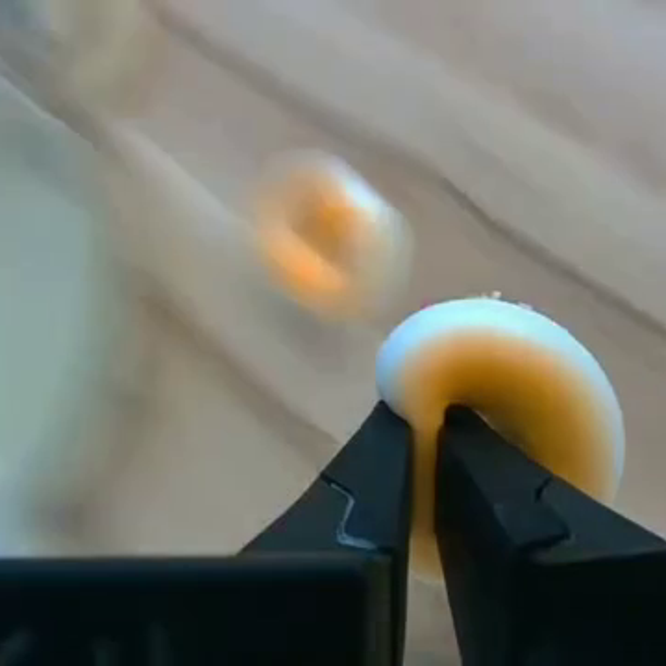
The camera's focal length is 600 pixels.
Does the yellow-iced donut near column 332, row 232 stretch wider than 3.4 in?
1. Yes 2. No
2
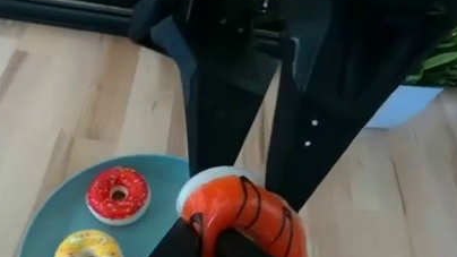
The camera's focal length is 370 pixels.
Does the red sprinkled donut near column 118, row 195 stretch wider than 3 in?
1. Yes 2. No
2
